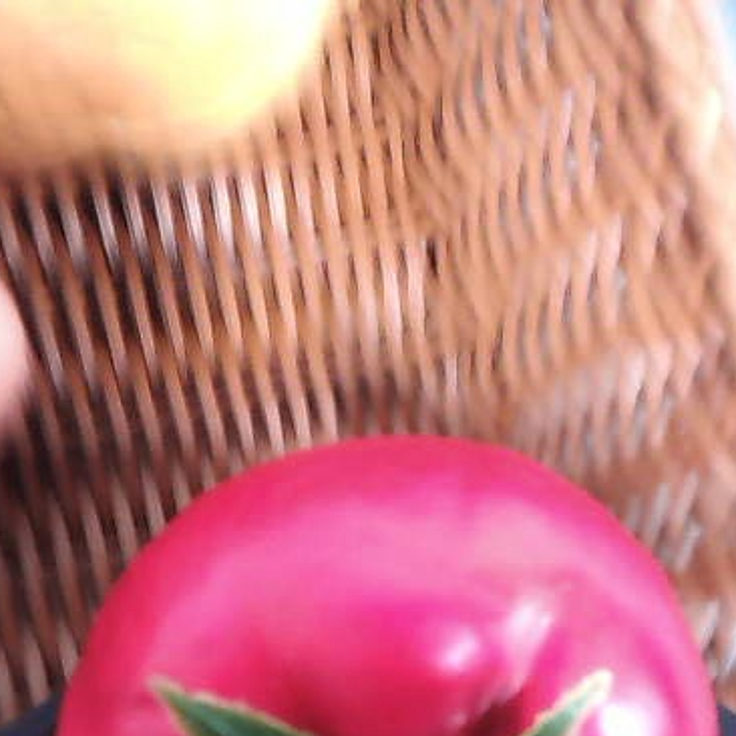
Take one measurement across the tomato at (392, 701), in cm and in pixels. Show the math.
Physical size ≈ 7.2 cm
Edge pixels: (65, 701), (714, 701)
Size in pixels = 714 - 65 = 649 px
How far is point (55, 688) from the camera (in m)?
0.156
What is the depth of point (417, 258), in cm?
17.8
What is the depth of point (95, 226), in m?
0.166
